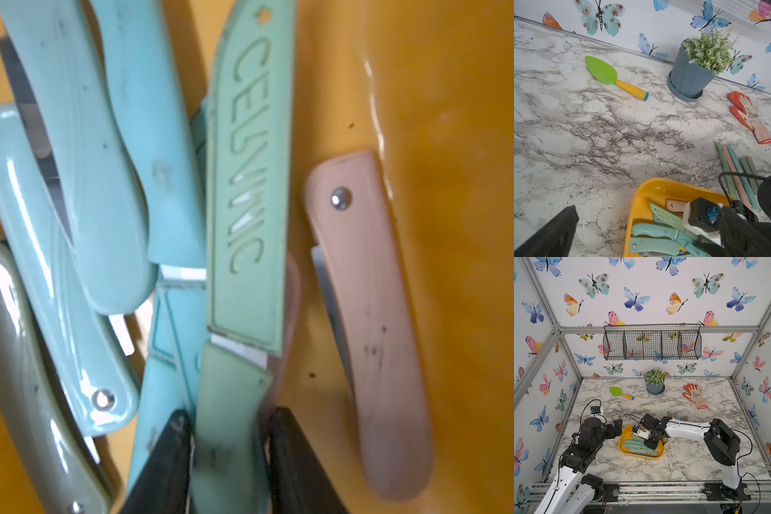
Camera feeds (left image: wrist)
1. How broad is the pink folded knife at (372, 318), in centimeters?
2.2 centimeters.
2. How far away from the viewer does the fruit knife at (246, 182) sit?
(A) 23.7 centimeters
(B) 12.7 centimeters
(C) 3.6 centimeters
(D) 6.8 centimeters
(D)
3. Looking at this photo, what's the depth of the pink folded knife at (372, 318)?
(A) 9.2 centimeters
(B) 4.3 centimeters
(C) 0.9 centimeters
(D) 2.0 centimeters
(A)
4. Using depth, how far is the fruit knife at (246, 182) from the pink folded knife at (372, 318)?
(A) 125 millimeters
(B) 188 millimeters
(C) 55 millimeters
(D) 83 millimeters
(C)
